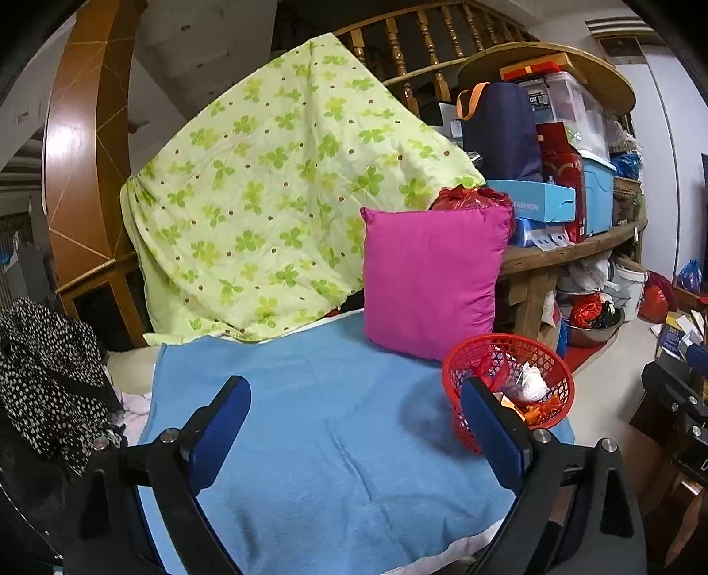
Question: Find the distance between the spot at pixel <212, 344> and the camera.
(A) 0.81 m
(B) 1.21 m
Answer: A

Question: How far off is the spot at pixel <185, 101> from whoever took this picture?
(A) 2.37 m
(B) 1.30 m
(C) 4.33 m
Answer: A

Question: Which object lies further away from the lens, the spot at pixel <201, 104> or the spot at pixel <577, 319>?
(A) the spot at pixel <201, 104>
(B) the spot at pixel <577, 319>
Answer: A

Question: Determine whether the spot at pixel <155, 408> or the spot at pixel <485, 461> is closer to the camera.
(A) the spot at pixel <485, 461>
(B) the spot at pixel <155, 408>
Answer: A

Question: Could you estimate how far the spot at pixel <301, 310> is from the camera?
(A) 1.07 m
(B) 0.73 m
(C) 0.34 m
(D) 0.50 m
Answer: A

